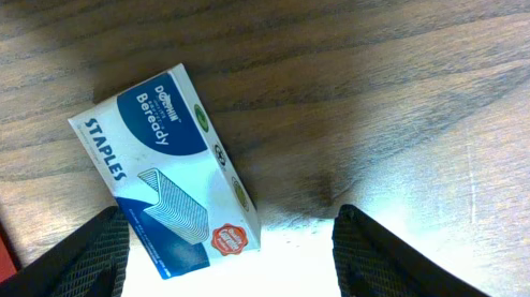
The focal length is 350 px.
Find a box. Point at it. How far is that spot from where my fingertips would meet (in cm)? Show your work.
Where the fingertips would meet: at (227, 233), depth ≈ 9.5 cm
Box: at (147, 135), depth ≈ 8.3 cm
Ahead = object depth − fingertip depth = 8.3 − 9.5 = -1.2 cm
Right of the fingertips ≈ -1.9 cm
Down from the fingertips ≈ -2.8 cm
Total distance = √(ahead² + right² + down²) = √((-1.2)² + (-1.9)² + (-2.8)²) = 3.6 cm
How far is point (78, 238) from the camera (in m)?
0.073
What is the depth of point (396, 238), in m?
0.077
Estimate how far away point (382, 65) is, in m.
0.092
